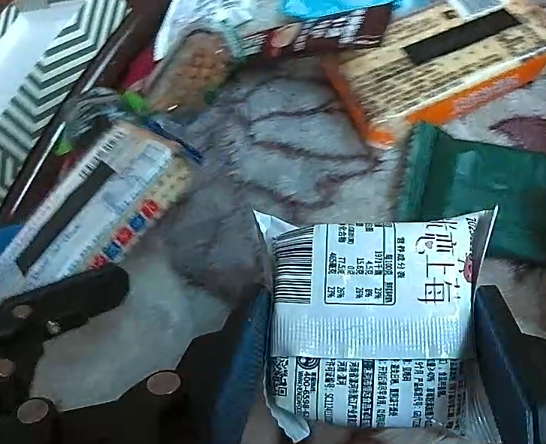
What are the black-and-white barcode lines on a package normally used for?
They are scanned to identify the product, for example at a checkout.
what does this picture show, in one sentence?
A close-up of a gripper at a white packet with dark printed text, with other colourful packets lying around on a marbled-looking surface.
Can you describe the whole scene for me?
A dark gripper is around a white printed packet near the bottom of the view. Behind it, several other wrapped packets are spread over a grey surface with reddish vein-like markings. A striped area shows at the top left.
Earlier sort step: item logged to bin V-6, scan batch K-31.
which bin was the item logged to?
Bin V-6
Straight-line distance, the orange cracker pack at (450, 64) to the point at (330, 34)? Report lengths in m. Digits only.
0.054
Find out if the orange cracker pack at (450, 64) is farther than 0.37 m from the camera
Reply YES or NO.
NO
